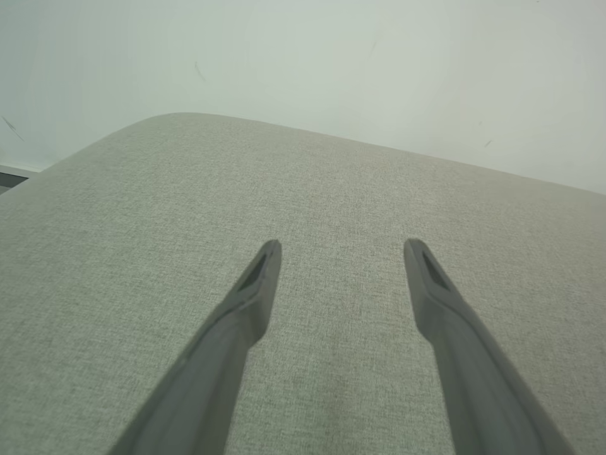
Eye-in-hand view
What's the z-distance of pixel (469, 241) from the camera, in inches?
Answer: 10.2 inches from the camera.
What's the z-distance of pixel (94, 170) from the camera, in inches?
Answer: 12.7 inches from the camera.
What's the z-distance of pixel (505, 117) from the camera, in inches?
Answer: 21.9 inches from the camera.
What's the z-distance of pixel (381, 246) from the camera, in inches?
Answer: 9.7 inches from the camera.
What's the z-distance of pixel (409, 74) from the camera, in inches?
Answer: 21.8 inches from the camera.
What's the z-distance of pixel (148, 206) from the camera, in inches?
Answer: 10.8 inches from the camera.
